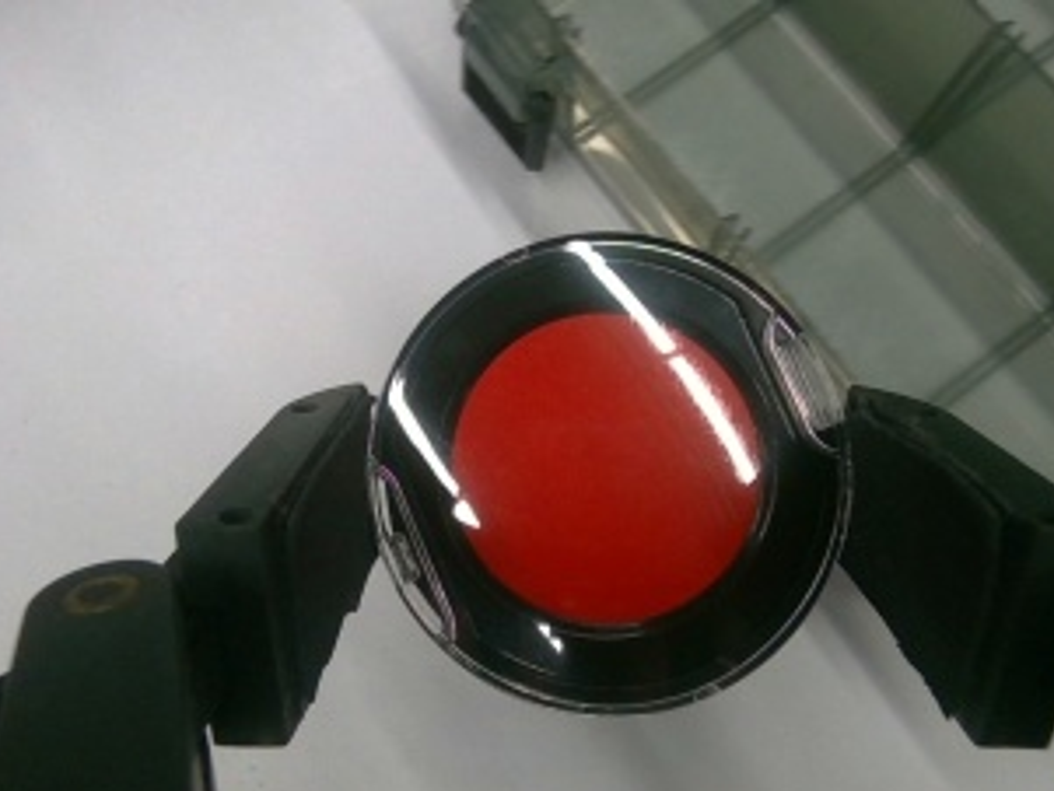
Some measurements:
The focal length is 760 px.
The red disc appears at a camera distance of 0.086 m.
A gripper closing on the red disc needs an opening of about 0.034 m.
